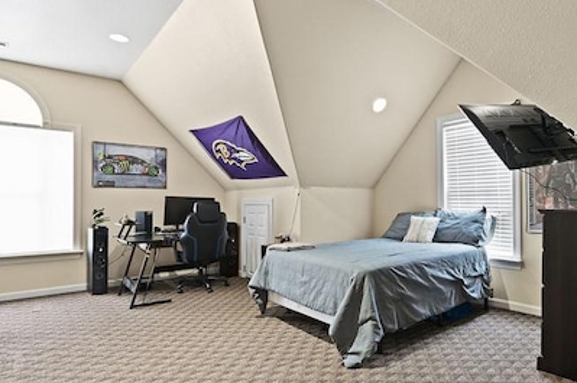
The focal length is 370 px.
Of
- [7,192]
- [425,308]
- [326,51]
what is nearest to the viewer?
[425,308]

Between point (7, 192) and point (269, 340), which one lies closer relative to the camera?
point (269, 340)

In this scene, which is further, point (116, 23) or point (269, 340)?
point (116, 23)

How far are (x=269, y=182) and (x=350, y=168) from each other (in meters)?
1.23

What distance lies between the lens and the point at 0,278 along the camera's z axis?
16.3ft

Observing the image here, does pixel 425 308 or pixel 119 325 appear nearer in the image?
pixel 425 308

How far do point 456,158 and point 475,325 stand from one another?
194 cm

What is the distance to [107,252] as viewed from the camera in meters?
5.31

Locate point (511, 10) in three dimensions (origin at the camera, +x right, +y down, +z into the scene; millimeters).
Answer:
(996, -807, 1538)

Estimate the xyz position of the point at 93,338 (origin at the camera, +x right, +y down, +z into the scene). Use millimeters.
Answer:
(-1583, 1244, 3456)

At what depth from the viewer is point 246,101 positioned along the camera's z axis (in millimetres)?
4205

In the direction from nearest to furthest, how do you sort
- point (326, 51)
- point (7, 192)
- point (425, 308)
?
point (425, 308), point (326, 51), point (7, 192)

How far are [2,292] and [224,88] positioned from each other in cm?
351

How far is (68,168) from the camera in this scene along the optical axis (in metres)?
5.43

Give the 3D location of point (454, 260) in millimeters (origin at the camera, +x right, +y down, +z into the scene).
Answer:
(1539, 637, 3206)

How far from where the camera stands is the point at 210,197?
6410mm

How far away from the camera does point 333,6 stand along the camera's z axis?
3.17m

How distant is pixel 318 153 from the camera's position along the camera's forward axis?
14.5ft

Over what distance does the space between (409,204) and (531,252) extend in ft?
5.33

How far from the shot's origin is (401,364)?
8.14ft

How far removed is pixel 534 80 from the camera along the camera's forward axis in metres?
1.74

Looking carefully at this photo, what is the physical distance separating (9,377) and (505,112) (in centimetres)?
393

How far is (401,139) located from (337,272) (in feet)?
8.25
